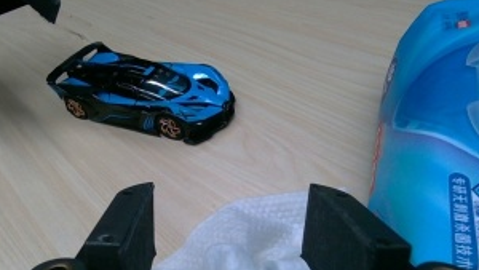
After a top-bottom mirror of this image, would the car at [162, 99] sit in the left or right half?
=> left
The car would end up on which side, left or right, if the picture were turned through 360°?
=> left
